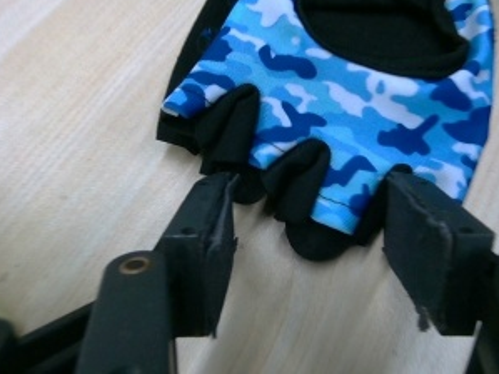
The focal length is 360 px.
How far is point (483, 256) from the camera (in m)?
0.066
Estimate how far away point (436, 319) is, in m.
0.073
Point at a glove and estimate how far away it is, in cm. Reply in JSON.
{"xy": [334, 90], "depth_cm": 11.0}
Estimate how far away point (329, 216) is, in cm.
10.2
